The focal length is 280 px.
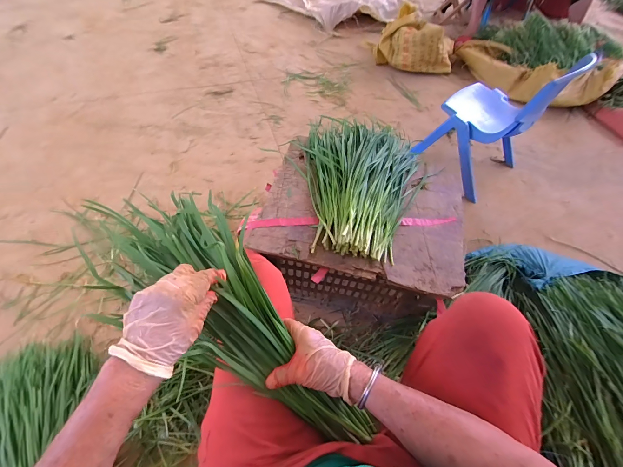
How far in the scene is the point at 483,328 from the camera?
15.81 inches

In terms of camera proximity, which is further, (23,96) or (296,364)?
(23,96)

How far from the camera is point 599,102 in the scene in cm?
162.8

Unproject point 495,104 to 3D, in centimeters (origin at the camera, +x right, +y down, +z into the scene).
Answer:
(72.3, -50.4, 111.0)

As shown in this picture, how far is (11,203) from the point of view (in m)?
0.995

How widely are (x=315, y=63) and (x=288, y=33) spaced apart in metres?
0.313

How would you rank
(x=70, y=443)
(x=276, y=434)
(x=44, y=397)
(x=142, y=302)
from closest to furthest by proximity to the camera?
(x=70, y=443), (x=142, y=302), (x=276, y=434), (x=44, y=397)

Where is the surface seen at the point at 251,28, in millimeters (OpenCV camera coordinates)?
(-377, -1291, 1783)

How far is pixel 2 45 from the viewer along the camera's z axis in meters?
1.524

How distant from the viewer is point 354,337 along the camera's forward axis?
824mm

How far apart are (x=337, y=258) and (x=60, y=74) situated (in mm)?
1743

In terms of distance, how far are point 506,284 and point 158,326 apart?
0.977 m

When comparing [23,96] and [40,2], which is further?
[40,2]

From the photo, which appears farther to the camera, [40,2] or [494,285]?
[40,2]

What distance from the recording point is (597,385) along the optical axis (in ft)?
2.306

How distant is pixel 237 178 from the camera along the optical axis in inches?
42.39

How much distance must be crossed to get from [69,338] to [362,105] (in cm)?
149.1

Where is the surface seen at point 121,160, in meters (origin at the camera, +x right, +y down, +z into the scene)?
(-0.766, -0.295, 1.141)

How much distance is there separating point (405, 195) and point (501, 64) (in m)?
1.390

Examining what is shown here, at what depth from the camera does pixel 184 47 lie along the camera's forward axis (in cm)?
164.3

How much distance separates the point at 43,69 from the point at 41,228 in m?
1.049

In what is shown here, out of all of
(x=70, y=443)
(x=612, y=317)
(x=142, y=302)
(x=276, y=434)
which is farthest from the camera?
(x=612, y=317)

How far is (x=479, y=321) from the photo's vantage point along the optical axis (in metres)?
0.407
